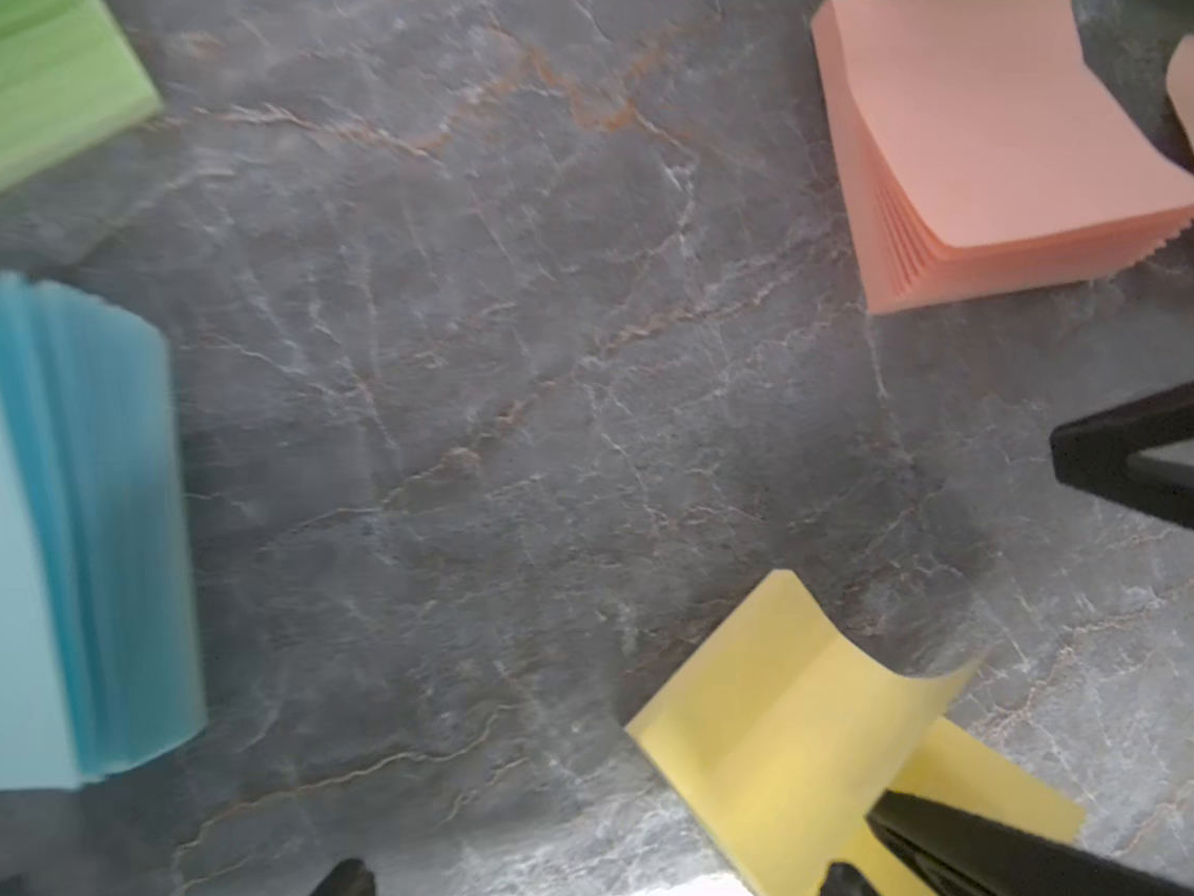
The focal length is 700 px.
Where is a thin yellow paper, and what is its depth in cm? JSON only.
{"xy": [781, 730], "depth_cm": 15.8}
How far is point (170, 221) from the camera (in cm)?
14.9
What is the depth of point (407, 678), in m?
0.152
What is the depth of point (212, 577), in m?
0.145
